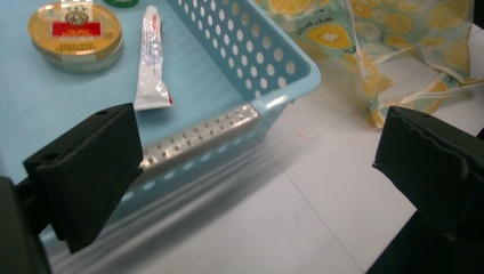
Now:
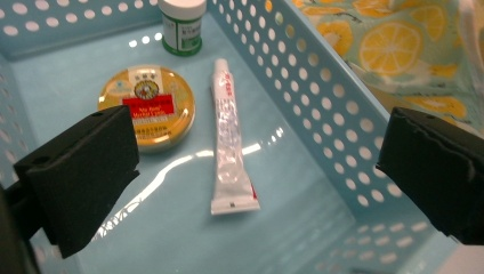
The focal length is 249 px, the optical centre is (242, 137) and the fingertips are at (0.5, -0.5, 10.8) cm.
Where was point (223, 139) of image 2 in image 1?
[146, 59]
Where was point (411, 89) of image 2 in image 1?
[304, 20]
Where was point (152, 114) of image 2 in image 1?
[79, 34]
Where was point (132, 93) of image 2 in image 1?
[63, 19]
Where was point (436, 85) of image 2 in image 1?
[319, 11]
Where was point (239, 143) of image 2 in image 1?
[160, 62]
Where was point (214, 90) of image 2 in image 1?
[142, 26]
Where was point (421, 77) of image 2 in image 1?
[310, 9]
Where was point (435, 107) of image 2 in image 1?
[333, 42]
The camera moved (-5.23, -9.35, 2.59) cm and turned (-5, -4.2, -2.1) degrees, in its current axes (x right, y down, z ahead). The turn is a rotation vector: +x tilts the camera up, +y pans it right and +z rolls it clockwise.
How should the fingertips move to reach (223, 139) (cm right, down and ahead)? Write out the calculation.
In image 1: (146, 59)
Lens distortion: small
With the camera's turn undone = (146, 59) rotated by (5, 4.2, 2.1) degrees = (167, 34)
Shift in y = 34 - 139 = -105 px
Pixels from centre = 34 - 137 = -103 px
Depth = (focal length × move down - pixels from centre × move ahead) / shift = (249 × (-9.35) - (-103) × 2.59) / (-105) = (-2328.15 - (-266.77)) / (-105) = -2061.38 / (-105) = 19.6 cm
Right of the camera = (x - centre x) × depth / focal length = (223 - 242) × 19.6 / 249 = -1.5 cm
Down from the camera = (y - centre y) × depth / focal length = (139 - 137) × 19.6 / 249 = 0.2 cm
Offset = (right, down, depth) - fingertips = (-1.5, 0.2, 19.6) - (0.5, -0.5, 10.8) = (-2.0, 0.7, 8.8) cm
Between the fingers? no
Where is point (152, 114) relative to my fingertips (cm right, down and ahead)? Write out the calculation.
In image 1: (79, 34)
Lens distortion: small
With the camera's turn undone = (79, 34) rotated by (5, 4.2, 2.1) degrees = (102, 7)
Shift in y = 7 - 114 = -107 px
Pixels from centre = 7 - 137 = -130 px
Depth = (focal length × move down - pixels from centre × move ahead) / shift = (249 × (-9.35) - (-130) × 2.59) / (-107) = (-2328.15 - (-336.7)) / (-107) = -1991.45 / (-107) = 18.6 cm
Right of the camera = (x - centre x) × depth / focal length = (152 - 242) × 18.6 / 249 = -6.7 cm
Down from the camera = (y - centre y) × depth / focal length = (114 - 137) × 18.6 / 249 = -1.7 cm
Offset = (right, down, depth) - fingertips = (-6.7, -1.7, 18.6) - (0.5, -0.5, 10.8) = (-7.2, -1.2, 7.8) cm
Between the fingers? no
